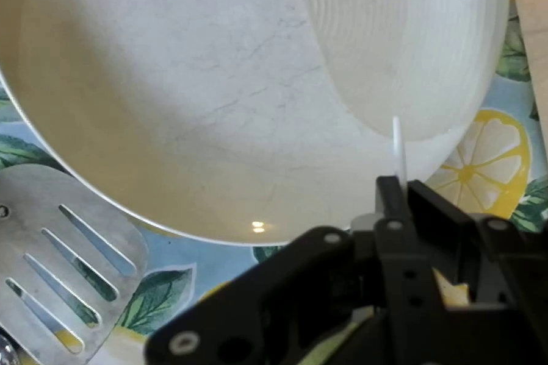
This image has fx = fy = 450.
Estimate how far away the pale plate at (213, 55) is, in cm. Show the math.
True span ≈ 20.7 cm
Edge pixels: (7, 86), (487, 86)
Span in pixels = 487 - 7 = 480 px
Distance = focal length * true span / span in pixels = 450 * 20.7 / 480 = 19.4 cm
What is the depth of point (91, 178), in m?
0.191
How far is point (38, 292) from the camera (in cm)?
20.3
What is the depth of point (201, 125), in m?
0.216
